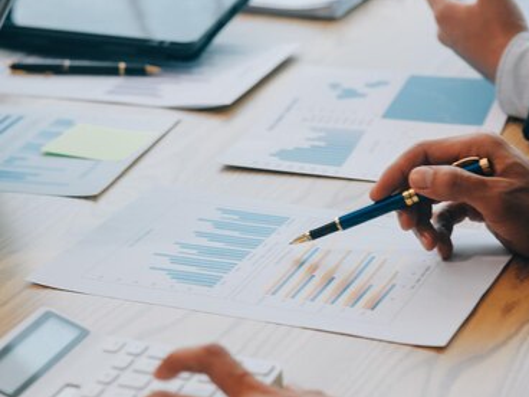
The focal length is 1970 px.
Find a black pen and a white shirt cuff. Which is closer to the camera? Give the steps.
Black pen: pixel (388, 204), depth ≈ 122.9 cm
White shirt cuff: pixel (521, 72), depth ≈ 142.9 cm
Compare the depths: 122.9 < 142.9
Closer: black pen
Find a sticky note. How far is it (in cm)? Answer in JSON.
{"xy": [99, 143], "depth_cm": 140.3}
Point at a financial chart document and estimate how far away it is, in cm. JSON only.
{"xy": [279, 272], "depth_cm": 120.2}
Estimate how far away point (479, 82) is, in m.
1.506
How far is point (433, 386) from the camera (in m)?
1.088
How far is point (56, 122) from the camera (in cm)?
144.2
